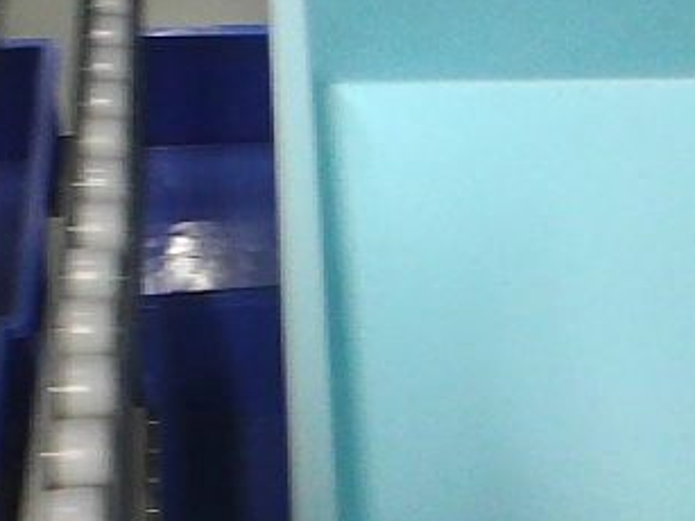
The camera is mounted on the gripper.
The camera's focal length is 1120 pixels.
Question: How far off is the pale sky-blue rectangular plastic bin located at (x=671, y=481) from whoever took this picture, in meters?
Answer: Roughly 0.207 m

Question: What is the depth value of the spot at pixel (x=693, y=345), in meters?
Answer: Roughly 0.217 m

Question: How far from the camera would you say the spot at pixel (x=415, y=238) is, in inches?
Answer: Roughly 9.0 in

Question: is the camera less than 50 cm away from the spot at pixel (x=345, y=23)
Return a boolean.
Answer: True

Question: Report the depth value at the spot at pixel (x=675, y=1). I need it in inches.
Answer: Roughly 9.7 in

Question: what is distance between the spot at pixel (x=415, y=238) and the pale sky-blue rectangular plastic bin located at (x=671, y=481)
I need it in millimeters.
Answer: Roughly 67 mm

